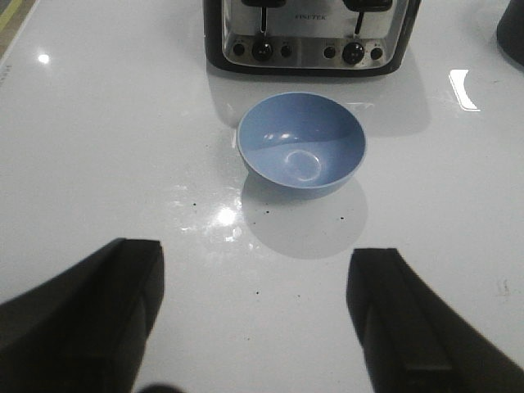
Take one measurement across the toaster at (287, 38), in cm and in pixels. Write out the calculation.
Actual size ≈ 25.4 cm
Endpoints: (205, 38), (408, 38)
Apparent size = 408 − 205 = 203 px
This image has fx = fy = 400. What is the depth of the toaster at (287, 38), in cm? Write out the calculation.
Depth = focal length × actual size / apparent size = 400 × 25.4 / 203 = 50.0 cm
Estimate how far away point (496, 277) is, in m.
0.388
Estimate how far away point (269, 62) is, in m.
0.523
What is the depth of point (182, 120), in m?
0.507
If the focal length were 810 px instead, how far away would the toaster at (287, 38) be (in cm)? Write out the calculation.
Depth = focal length × actual size / apparent size = 810 × 25.4 / 203 = 101.3 cm
